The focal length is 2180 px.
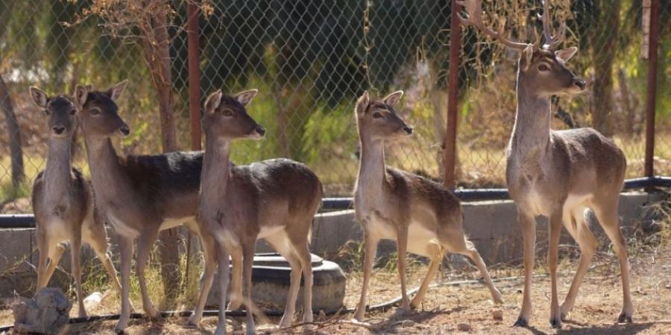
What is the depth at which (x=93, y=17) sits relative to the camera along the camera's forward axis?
22.8 metres

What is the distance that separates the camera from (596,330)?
14.5 metres

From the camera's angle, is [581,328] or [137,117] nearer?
[581,328]

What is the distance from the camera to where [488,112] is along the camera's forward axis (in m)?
24.2

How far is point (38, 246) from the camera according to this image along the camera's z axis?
1578 centimetres

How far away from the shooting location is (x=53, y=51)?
22.4 m

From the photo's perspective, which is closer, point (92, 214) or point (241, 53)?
point (92, 214)

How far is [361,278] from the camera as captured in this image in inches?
769

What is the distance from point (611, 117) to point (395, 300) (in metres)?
9.92

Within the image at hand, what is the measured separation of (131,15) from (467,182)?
838 cm

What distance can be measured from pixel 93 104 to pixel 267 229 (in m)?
1.53

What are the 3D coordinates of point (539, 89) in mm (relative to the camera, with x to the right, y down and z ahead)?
(1420, -542, 15172)

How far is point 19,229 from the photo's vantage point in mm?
17562

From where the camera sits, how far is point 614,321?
50.9 feet

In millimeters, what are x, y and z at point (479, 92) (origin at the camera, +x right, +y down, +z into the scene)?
(1526, -792, 23047)

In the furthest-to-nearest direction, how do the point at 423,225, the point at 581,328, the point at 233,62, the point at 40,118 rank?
the point at 40,118 → the point at 233,62 → the point at 423,225 → the point at 581,328

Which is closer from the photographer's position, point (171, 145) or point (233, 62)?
point (171, 145)

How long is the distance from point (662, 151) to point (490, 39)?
7.74 meters

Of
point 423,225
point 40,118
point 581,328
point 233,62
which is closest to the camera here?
point 581,328

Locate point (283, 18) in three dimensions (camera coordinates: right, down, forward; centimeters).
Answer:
(-54, -157, 2289)

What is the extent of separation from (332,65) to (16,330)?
8124mm

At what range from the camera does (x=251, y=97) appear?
16.0 metres

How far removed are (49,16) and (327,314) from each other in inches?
266
